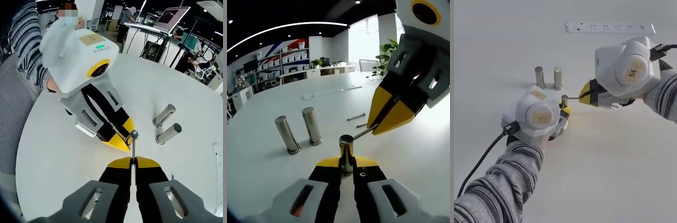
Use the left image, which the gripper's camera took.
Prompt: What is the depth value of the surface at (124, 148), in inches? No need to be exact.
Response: 6 in

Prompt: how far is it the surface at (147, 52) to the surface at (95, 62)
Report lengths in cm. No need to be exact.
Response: 264 cm

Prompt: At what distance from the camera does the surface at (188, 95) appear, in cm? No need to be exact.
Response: 31 cm

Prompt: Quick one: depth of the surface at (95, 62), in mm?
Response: 77 mm

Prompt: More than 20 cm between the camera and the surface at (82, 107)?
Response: no

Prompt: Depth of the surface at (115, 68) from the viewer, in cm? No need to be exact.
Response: 33 cm

